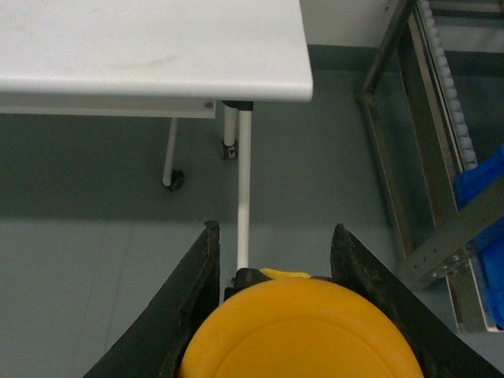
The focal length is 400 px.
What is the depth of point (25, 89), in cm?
37.6
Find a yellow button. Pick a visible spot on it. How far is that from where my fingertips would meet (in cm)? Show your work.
Where the fingertips would meet: pixel (276, 241), depth: about 10.1 cm
Yellow button: pixel (285, 328), depth: about 6.3 cm
Forward = object depth - fingertip depth = 6.3 - 10.1 = -3.8 cm
Right of the fingertips: about -0.2 cm
Down from the fingertips: about 0.5 cm
Straight-line distance = sqrt(forward^2 + right^2 + down^2) = sqrt((-3.8)^2 + (-0.2)^2 + 0.5^2) = 3.8 cm
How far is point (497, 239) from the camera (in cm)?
72.5
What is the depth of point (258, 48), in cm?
41.3
